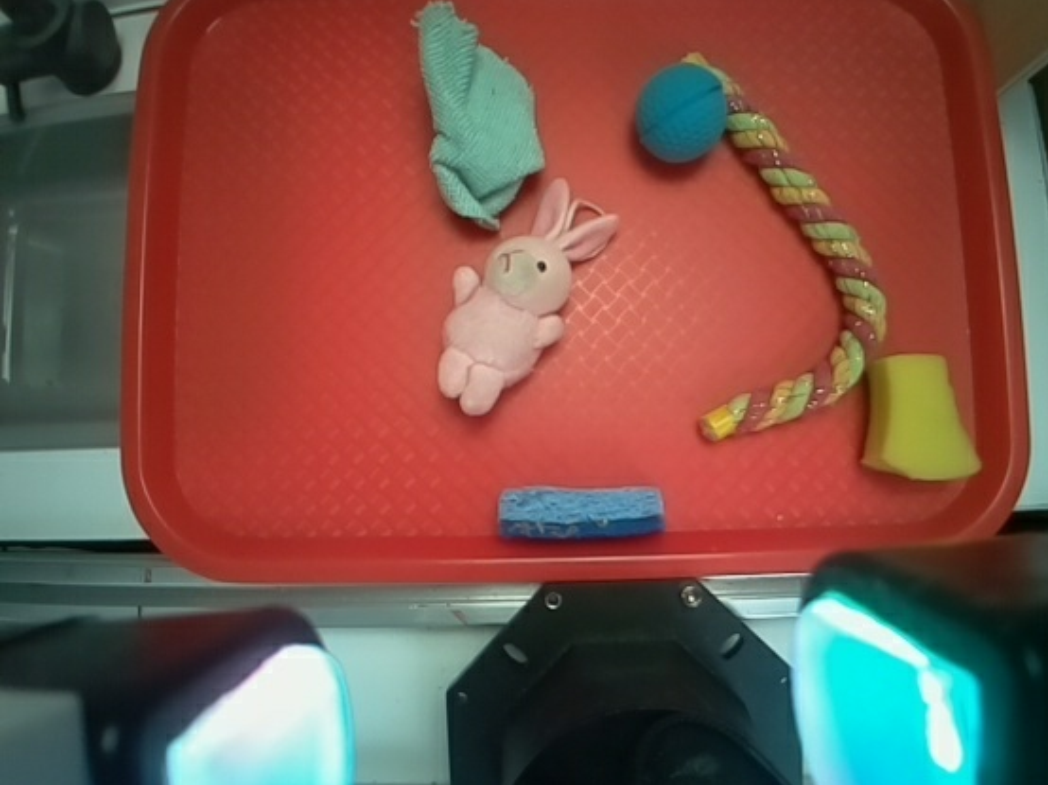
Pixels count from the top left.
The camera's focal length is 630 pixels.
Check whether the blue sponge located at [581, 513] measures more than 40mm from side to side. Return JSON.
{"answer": false}
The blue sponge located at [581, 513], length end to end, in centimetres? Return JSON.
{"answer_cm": 6.9}
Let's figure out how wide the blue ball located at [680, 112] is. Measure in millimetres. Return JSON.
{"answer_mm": 39}
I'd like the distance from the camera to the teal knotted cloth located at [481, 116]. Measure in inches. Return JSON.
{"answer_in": 9.9}
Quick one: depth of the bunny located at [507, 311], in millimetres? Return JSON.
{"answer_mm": 254}
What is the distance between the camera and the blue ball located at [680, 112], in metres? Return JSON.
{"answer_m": 0.262}
